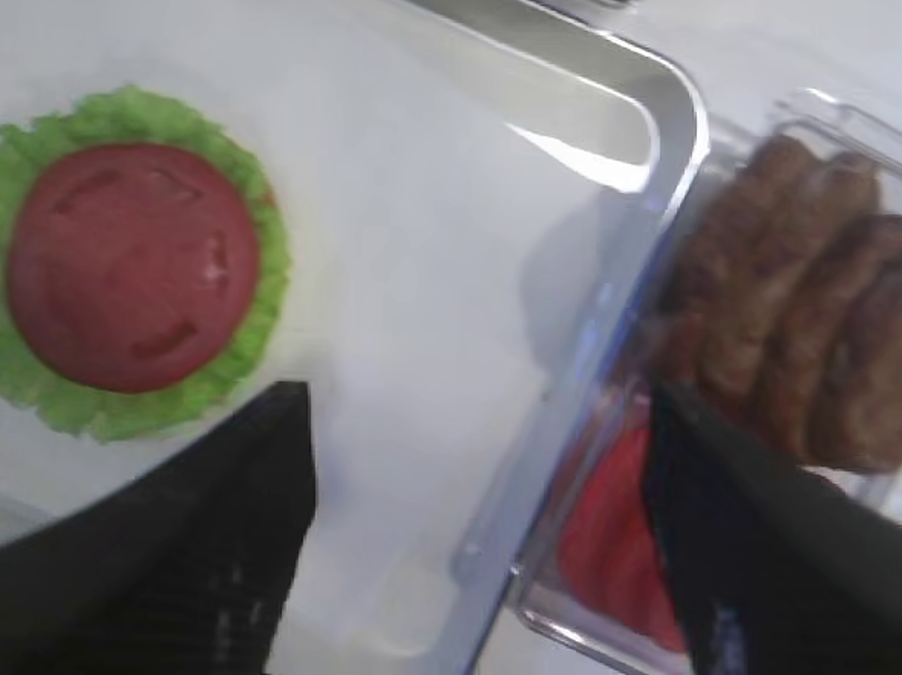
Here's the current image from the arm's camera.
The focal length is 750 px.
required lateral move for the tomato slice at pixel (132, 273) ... left
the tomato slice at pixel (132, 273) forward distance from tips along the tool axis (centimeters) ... 12.3
